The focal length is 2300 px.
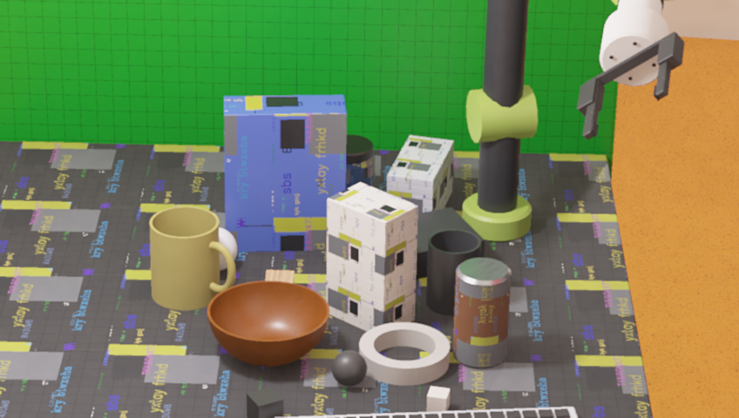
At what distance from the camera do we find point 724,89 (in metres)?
5.061

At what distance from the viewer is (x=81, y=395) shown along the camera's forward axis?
2.711 metres

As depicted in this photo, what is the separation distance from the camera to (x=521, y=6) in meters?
2.941

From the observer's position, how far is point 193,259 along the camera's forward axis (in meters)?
2.866

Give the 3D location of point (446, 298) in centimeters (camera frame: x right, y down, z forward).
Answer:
(9.7, 11.2, 288.6)

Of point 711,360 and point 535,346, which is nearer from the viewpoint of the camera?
point 535,346

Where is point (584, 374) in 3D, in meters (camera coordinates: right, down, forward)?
(0.259, 0.200, 2.775)

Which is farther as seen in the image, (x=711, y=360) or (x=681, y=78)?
(x=681, y=78)

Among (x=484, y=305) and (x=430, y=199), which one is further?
(x=430, y=199)

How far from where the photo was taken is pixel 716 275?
429.7 centimetres

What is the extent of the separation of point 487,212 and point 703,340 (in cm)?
112.2

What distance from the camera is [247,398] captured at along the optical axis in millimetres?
2662

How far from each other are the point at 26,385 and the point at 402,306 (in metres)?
0.473

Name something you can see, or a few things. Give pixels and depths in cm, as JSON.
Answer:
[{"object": "block", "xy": [264, 404], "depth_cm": 264.2}, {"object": "box", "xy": [371, 257], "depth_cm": 280.5}]

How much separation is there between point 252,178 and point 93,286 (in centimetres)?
24.8

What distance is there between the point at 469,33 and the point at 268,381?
721mm

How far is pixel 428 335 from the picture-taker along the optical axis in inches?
110.43

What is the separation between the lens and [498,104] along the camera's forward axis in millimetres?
3001
